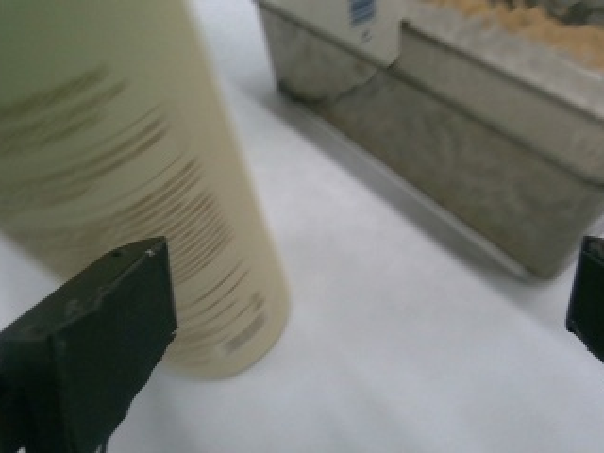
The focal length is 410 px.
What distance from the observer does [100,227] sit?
0.108 metres

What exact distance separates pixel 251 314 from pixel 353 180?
0.430ft

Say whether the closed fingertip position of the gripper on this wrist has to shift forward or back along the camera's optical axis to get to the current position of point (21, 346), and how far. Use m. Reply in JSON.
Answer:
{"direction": "back", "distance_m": 0.054}

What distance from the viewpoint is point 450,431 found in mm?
177

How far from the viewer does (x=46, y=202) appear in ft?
0.321

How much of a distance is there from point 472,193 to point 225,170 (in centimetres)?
13.9

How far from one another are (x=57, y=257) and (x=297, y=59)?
221 millimetres

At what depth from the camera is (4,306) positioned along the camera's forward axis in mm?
255

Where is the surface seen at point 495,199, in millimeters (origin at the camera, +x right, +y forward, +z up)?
(97, 198, 14)

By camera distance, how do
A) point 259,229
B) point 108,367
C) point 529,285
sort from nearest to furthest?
point 108,367
point 259,229
point 529,285

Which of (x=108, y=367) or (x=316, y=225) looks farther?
(x=316, y=225)

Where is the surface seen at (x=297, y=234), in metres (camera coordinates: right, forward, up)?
(-0.002, 0.254, -0.005)

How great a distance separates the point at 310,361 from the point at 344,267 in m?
0.057

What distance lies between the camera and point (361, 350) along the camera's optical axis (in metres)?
0.205

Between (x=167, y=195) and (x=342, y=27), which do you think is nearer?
(x=167, y=195)

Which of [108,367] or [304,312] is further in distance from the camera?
[304,312]

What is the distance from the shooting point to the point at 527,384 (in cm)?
18.3

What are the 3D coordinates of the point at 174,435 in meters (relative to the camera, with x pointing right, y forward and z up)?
(-0.059, 0.196, -0.097)

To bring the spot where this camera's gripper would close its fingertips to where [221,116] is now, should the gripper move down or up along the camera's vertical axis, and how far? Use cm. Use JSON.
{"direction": "up", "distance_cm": 3.9}

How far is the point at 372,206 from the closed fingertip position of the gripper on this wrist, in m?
0.151

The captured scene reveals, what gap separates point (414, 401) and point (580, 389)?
3.00 inches

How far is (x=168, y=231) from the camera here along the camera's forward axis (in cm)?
11.9

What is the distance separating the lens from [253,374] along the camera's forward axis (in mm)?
207

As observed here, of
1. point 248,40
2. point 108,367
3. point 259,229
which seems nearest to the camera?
point 108,367

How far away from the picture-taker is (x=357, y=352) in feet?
0.673

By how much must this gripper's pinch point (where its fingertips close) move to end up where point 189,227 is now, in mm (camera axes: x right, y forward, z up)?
(-50, 12, 6)

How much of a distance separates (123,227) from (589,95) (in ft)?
1.033
